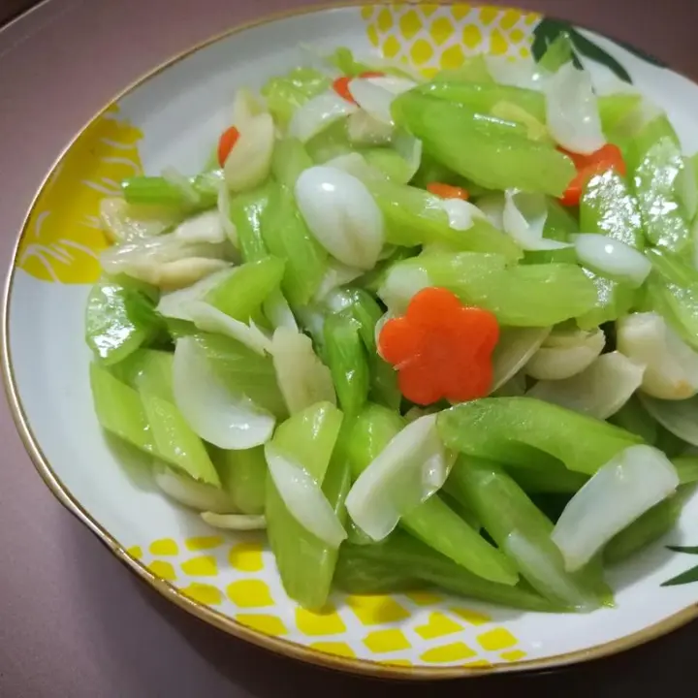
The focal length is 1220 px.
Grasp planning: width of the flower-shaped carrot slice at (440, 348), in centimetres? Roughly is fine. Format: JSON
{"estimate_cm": 3}

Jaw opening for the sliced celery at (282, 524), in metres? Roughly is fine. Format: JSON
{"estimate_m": 0.02}

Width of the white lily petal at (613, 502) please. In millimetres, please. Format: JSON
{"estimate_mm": 13}

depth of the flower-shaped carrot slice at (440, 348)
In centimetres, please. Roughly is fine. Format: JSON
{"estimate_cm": 28}

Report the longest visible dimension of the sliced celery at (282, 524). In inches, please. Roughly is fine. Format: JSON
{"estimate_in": 2}

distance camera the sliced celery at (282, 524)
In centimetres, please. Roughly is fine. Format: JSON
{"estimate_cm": 28}

